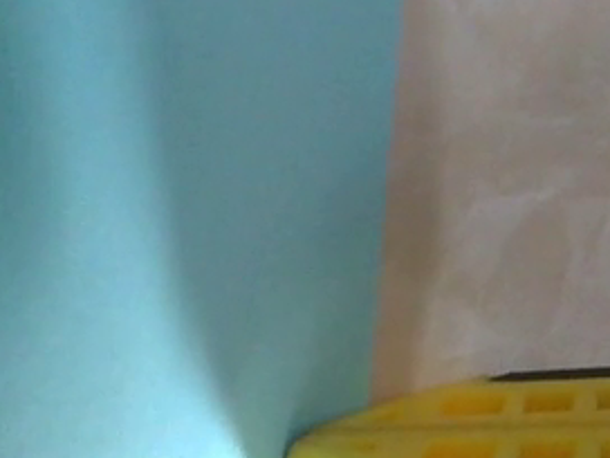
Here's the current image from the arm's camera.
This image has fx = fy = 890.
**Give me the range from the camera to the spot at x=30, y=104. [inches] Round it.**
Its depth is about 4 inches.

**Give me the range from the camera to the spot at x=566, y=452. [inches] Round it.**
Its depth is about 4 inches.

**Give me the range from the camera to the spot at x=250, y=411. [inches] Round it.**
Its depth is about 5 inches.

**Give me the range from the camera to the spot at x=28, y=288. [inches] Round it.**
Its depth is about 4 inches.

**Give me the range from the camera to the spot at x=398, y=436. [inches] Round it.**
Its depth is about 5 inches.

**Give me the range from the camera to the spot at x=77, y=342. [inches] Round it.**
Its depth is about 4 inches.

